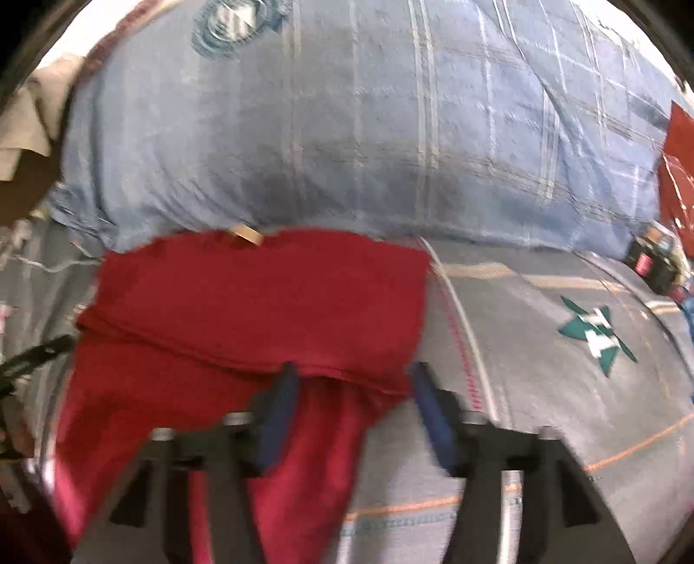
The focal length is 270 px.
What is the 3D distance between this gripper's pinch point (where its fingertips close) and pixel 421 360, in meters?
0.074

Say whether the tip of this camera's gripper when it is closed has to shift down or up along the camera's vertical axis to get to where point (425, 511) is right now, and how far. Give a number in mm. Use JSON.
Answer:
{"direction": "down", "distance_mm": 84}

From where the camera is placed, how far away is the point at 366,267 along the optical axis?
0.219 m

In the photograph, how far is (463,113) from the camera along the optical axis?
23.2 cm

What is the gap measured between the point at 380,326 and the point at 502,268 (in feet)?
0.548

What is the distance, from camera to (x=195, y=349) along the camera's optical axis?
17.9 cm

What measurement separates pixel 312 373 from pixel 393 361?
0.162 feet

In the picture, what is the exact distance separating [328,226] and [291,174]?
83 millimetres

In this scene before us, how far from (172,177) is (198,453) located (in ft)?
1.274

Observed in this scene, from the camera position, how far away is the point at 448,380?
0.171 m

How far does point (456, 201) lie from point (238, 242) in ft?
0.886

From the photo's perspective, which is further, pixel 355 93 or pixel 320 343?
pixel 355 93

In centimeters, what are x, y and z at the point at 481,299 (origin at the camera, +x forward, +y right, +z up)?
(22.4, 11.7, -0.3)

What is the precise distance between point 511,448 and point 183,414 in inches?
7.56

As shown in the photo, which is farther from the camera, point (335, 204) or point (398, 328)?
point (335, 204)

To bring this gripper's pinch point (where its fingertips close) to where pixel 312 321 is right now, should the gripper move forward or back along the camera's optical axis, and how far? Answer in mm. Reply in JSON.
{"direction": "forward", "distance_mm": 53}

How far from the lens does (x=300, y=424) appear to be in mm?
142

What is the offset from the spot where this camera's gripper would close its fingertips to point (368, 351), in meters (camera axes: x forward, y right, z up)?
(0.032, 0.008, 0.003)

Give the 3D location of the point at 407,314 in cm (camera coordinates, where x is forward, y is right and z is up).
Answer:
(18.1, 3.7, -1.3)

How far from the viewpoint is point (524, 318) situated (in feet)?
0.654

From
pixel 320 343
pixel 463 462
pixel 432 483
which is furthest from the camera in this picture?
pixel 320 343

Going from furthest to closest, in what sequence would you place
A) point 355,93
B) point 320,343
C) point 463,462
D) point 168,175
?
point 168,175 → point 355,93 → point 320,343 → point 463,462

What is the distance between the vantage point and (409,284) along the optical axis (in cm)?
20.5

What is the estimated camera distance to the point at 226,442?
63 millimetres

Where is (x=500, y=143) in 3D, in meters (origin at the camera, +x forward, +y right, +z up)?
(0.237, 0.170, 0.174)

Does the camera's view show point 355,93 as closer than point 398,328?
No

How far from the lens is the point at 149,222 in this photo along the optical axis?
343 millimetres
